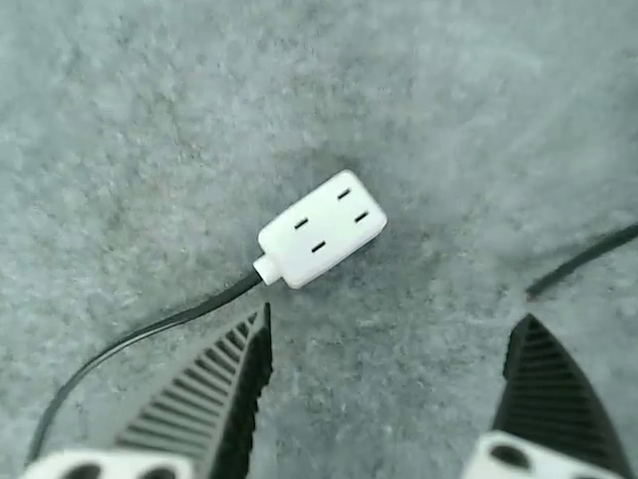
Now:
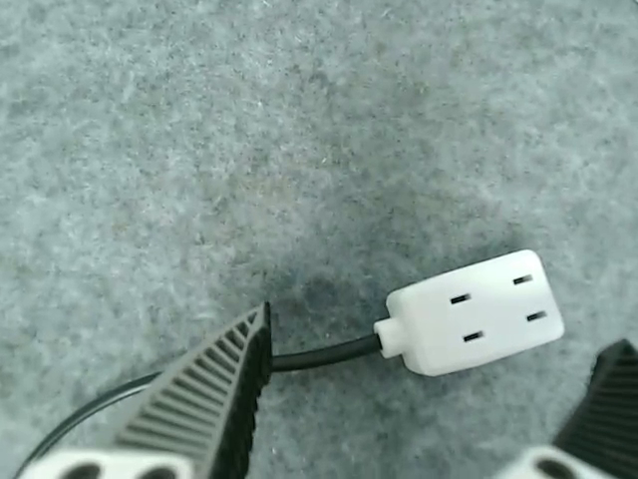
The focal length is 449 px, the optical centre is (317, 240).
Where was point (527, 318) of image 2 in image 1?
[356, 220]
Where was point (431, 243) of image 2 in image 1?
[284, 191]
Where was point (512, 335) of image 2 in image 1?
[347, 237]
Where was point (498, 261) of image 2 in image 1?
[323, 187]
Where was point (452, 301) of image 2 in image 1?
[295, 228]
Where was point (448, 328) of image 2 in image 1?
[298, 248]
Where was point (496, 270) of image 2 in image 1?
[323, 194]
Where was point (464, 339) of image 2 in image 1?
[312, 251]
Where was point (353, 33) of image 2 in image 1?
[174, 52]
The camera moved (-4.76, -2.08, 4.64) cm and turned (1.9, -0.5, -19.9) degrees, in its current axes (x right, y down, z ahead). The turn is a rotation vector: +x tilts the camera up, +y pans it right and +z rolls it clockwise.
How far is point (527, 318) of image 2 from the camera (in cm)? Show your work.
Match in image 1: (356, 220)
Lens distortion: small
Corrected for the turn = (356, 220) rotated by (-1.9, 0.5, 19.9) degrees = (362, 250)
Disparity in x = 362 − 527 = -165 px
Pixels from centre = 362 − 317 = 45 px
Depth = (focal length × move right − pixels from centre × move ahead) / disparity = (449 × (-4.76) − 45 × 4.64) / (-165) = (-2137.24 − 208.8) / (-165) = -2346.04 / (-165) = 14.2 cm
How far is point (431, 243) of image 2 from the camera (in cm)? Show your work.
Match in image 1: (284, 191)
Lens distortion: small
Corrected for the turn = (284, 191) rotated by (-1.9, 0.5, 19.9) degrees = (304, 198)
Disparity in x = 304 − 431 = -127 px
Pixels from centre = 304 − 317 = -13 px
Depth = (focal length × move right − pixels from centre × move ahead) / disparity = (449 × (-4.76) − (-13) × 4.64) / (-127) = (-2137.24 − (-60.32)) / (-127) = -2076.92 / (-127) = 16.4 cm
